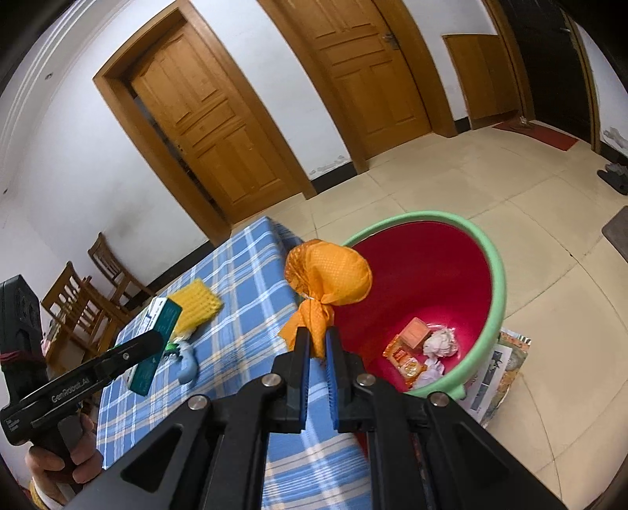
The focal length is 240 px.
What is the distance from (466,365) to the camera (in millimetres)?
157

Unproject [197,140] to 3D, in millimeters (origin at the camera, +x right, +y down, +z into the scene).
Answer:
(-992, -1122, 1642)

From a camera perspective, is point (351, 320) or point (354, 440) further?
point (351, 320)

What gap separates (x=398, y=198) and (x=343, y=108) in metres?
0.90

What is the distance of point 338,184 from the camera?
177.5 centimetres

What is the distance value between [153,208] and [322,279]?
84.12 inches

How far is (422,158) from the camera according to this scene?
1499mm

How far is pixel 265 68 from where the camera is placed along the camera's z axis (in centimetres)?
114.6

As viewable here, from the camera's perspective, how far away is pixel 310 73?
121.0 centimetres

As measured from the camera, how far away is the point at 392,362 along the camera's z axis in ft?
1.38

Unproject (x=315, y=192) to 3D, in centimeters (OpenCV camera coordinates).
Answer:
(0.5, -61.9, 180.1)

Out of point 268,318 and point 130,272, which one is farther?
point 130,272

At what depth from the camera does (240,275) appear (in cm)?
36.7

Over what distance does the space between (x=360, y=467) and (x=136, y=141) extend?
213.3 centimetres

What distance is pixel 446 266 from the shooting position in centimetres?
31.3

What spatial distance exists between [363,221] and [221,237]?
129.3 cm

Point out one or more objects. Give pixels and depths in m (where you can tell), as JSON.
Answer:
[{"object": "red basin", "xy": [424, 270], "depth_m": 0.353}, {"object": "orange mesh wrapper", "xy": [327, 276]}]

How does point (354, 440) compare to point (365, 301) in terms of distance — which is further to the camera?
point (365, 301)
